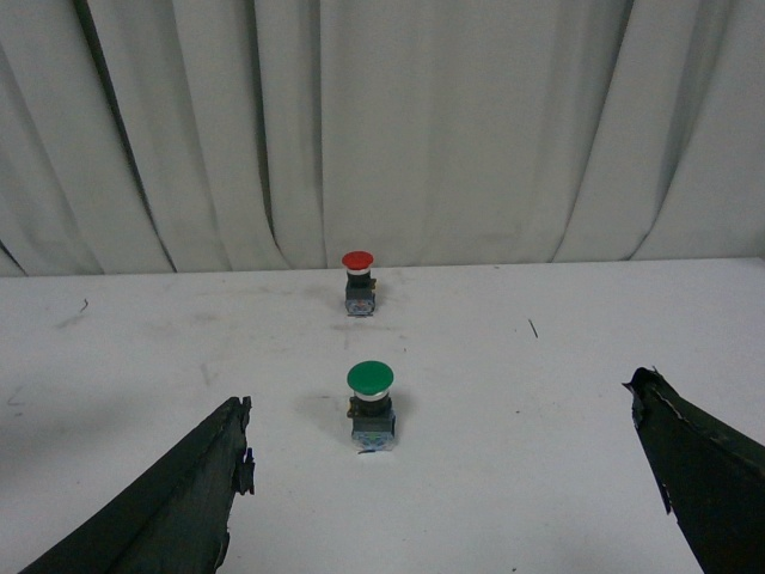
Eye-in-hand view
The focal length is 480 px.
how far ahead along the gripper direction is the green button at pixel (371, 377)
22.3 cm.

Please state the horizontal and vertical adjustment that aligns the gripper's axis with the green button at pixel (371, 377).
1.8 cm left and 18.2 cm down.

